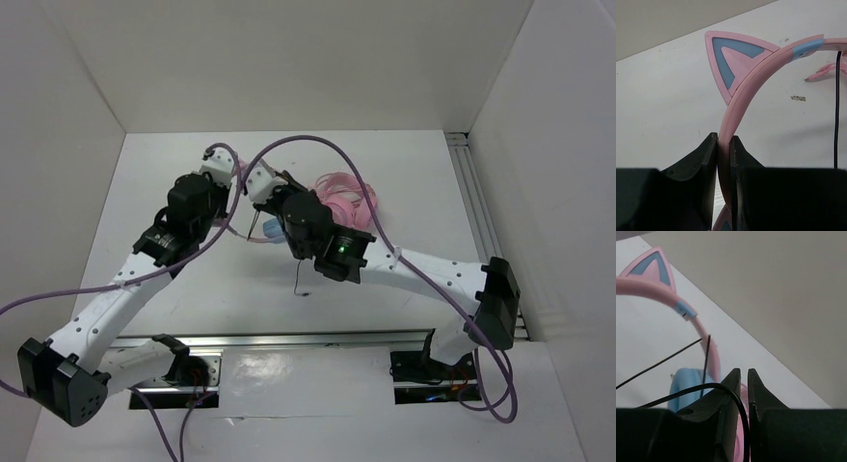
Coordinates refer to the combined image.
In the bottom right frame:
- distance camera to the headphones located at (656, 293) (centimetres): 20.7
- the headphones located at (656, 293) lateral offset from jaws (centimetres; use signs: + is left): +9.0
